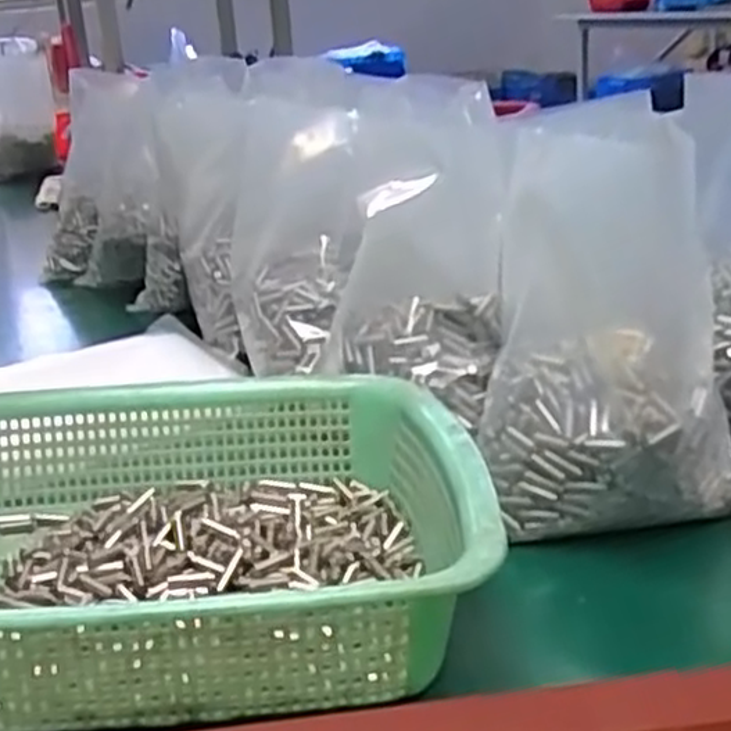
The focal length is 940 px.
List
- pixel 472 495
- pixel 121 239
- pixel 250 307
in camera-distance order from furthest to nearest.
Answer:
pixel 121 239 > pixel 250 307 > pixel 472 495

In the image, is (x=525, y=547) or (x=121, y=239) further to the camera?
(x=121, y=239)

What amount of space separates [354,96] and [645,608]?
0.46 m

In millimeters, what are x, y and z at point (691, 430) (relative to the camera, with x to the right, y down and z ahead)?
(162, 31, 489)

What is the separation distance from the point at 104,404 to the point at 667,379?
0.31 metres

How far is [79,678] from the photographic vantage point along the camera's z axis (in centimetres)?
36.9

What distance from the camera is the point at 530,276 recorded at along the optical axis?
549 millimetres

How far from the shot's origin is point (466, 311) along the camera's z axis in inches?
22.47

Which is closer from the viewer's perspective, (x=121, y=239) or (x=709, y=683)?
(x=709, y=683)

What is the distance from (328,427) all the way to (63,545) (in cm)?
16.2

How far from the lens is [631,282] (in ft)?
1.72

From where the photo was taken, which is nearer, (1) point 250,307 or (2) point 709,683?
(2) point 709,683

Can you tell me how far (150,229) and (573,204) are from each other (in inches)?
20.19

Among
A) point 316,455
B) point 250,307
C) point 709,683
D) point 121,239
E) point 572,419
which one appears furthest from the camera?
point 121,239

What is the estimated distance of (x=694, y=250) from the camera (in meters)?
0.48

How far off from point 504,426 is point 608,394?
0.06 m

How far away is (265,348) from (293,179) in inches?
5.32

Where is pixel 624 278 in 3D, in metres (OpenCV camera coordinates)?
(0.142, -0.049, 0.525)

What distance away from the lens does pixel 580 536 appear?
0.52m

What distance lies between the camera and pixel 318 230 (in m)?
0.69

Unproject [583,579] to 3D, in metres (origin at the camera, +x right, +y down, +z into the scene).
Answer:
(0.114, 0.111, 0.518)

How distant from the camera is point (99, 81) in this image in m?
1.03

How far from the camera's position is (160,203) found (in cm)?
89.6
